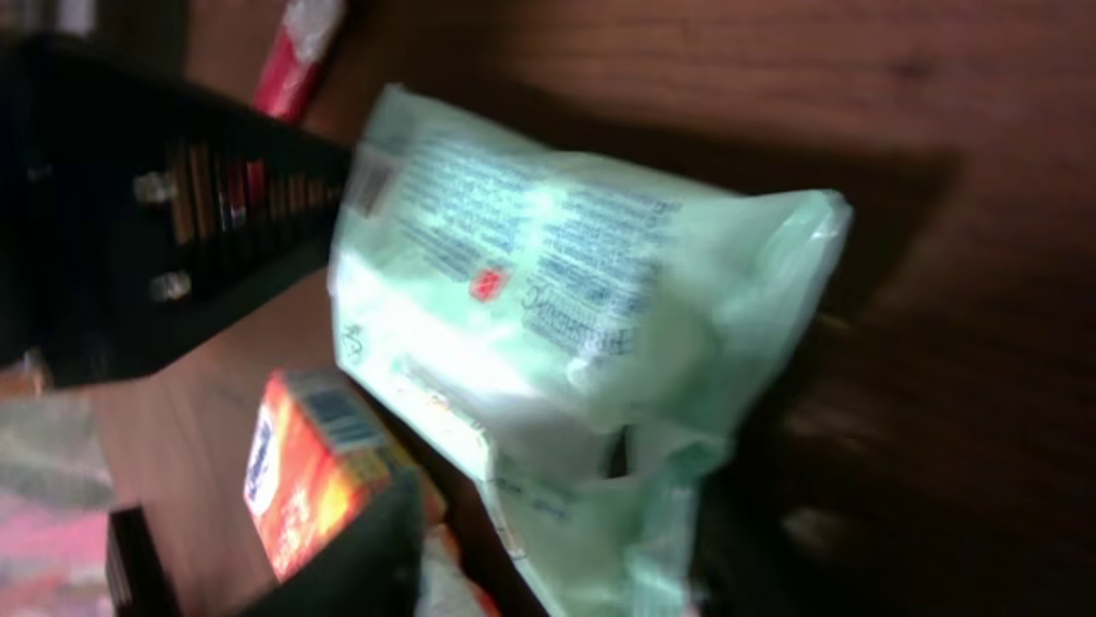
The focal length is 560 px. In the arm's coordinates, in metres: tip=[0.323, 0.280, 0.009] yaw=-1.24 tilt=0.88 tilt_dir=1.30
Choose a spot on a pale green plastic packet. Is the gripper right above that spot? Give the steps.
Pale green plastic packet: pixel (576, 292)
Going straight down, the gripper lands at: (541, 510)
Offset right in the image ≈ 0.011 m
Offset up in the image ≈ 0.036 m
Image right, in the arm's axes = (cos(yaw), sin(yaw)) = (cos(-1.24), sin(-1.24)) = (0.325, -0.946)
Image up, in the arm's axes = (-sin(yaw), cos(yaw)) = (0.946, 0.325)
Move = offset right × image right + offset up × image up = 0.011 × (0.325, -0.946) + 0.036 × (0.946, 0.325) = (0.038, 0.001) m
Goal = tip + move = (0.323, 0.280) + (0.038, 0.001) = (0.361, 0.281) m
Length of the move = √(0.038² + 0.001²) = 0.038 m
Lined up (within 0.02 m)? 0.038 ≥ 0.02, so no
